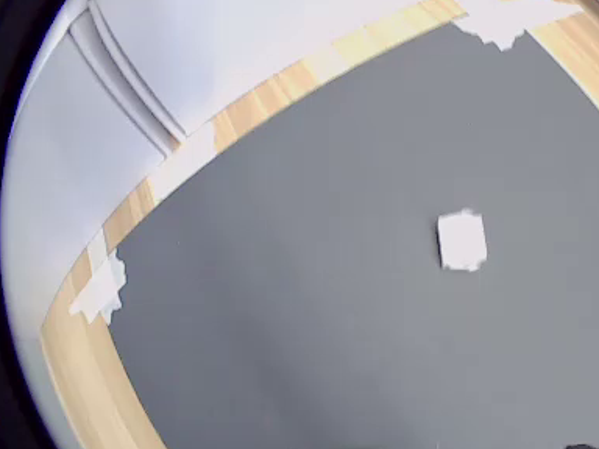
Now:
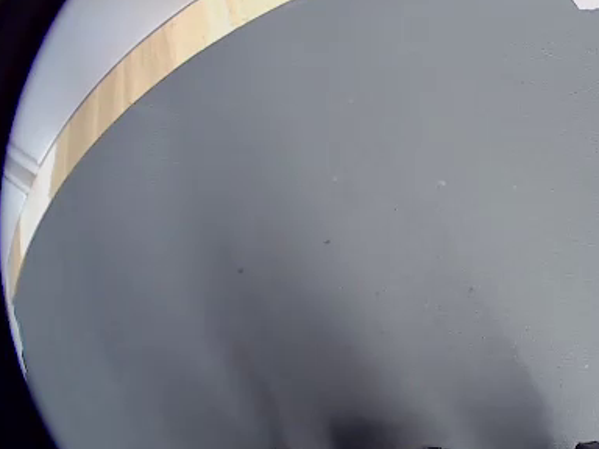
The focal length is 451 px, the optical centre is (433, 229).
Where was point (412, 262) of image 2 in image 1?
[444, 148]
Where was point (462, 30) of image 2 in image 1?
[451, 67]
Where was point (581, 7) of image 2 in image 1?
[501, 49]
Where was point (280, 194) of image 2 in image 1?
[392, 130]
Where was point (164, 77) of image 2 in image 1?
[314, 88]
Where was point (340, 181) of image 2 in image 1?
[415, 125]
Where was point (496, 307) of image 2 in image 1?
[476, 161]
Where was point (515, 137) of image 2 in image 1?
[475, 105]
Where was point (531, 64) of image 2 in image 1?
[479, 78]
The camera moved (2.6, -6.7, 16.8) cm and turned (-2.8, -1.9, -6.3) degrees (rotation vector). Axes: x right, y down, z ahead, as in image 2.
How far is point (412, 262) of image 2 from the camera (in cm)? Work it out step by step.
In image 1: (444, 148)
Lens distortion: small
With the camera's turn undone = (444, 148) rotated by (2.8, 1.9, 6.3) degrees = (469, 127)
Disparity in y = 127 - 262 = -135 px
Pixels from centre = 127 - 229 = -102 px
Depth = (focal length * move down - pixels from centre * move ahead) / disparity = (451 * (-6.7) - (-102) * 16.8) / (-135) = (-3021.7 - (-1713.6)) / (-135) = -1308.1 / (-135) = 9.7 cm
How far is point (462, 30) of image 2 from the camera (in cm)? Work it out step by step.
In image 1: (451, 67)
Lens distortion: too large to triangulate
Estimated depth ~ 10.8 cm
